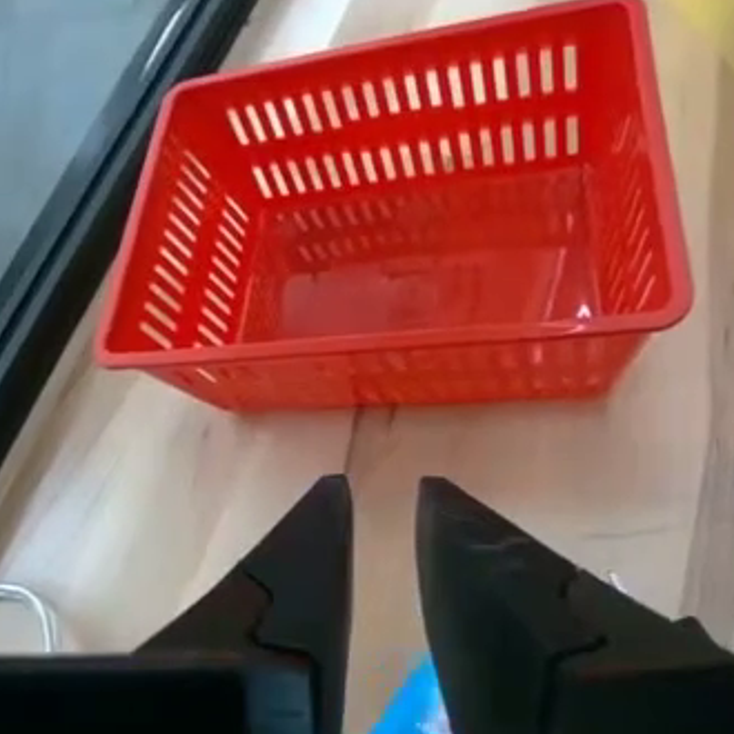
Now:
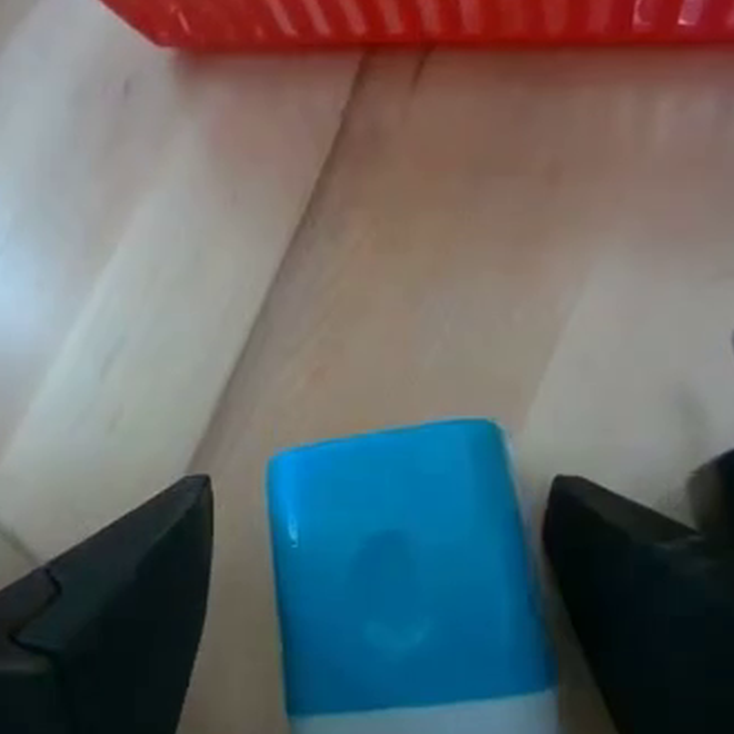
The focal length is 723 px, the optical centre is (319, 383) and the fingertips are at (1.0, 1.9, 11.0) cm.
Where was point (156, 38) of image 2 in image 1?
[218, 405]
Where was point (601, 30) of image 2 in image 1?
[491, 391]
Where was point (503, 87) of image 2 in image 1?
[443, 427]
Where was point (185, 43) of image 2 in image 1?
[238, 407]
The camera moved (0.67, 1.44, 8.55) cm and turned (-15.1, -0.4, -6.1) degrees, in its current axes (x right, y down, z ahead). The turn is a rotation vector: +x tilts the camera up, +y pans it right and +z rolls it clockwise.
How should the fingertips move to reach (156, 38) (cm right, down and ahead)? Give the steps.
Same point in image 1: (218, 405)
Lens distortion: small
Without the rotation = (218, 405) rotated by (15.1, 0.4, 6.1) degrees = (229, 201)
Parallax in y = 201 - 38 = 163 px
Pixels from centre = 201 - 383 = -182 px
Depth = (focal length * move down - pixels from centre * move ahead) / parallax = (723 * 1.44 - (-182) * 8.55) / 163 = (1041.12 - (-1556.1)) / 163 = 2597.22 / 163 = 15.9 cm
Right of the camera = (x - centre x) * depth / focal length = (156 - 319) * 15.9 / 723 = -3.6 cm
Down from the camera = (y - centre y) * depth / focal length = (38 - 383) * 15.9 / 723 = -7.6 cm
Offset = (right, down, depth) - fingertips = (-3.6, -7.6, 15.9) - (1.0, 1.9, 11.0) = (-4.6, -9.5, 4.9) cm
Between the fingers? no
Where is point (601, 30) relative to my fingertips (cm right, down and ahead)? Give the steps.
Same point in image 1: (491, 391)
Lens distortion: small
Without the rotation = (491, 391) rotated by (15.1, 0.4, 6.1) degrees = (510, 216)
Parallax in y = 216 - 30 = 186 px
Pixels from centre = 216 - 383 = -167 px
Depth = (focal length * move down - pixels from centre * move ahead) / parallax = (723 * 1.44 - (-167) * 8.55) / 186 = (1041.12 - (-1427.85)) / 186 = 2468.97 / 186 = 13.3 cm
Right of the camera = (x - centre x) * depth / focal length = (601 - 319) * 13.3 / 723 = 5.2 cm
Down from the camera = (y - centre y) * depth / focal length = (30 - 383) * 13.3 / 723 = -6.5 cm
Offset = (right, down, depth) - fingertips = (5.2, -6.5, 13.3) - (1.0, 1.9, 11.0) = (4.2, -8.4, 2.3) cm
Between the fingers? no
